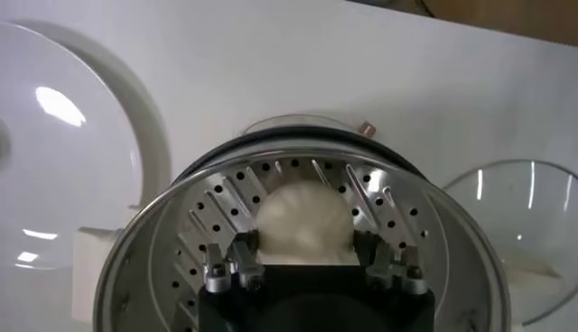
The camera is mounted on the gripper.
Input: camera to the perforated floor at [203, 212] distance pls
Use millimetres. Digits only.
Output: 262
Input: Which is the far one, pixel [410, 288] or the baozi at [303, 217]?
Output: baozi at [303, 217]
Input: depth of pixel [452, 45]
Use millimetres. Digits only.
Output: 363
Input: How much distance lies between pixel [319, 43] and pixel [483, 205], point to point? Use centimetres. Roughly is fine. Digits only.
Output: 32
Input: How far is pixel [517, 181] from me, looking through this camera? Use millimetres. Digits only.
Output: 411
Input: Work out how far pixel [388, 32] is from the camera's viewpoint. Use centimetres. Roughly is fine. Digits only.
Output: 36
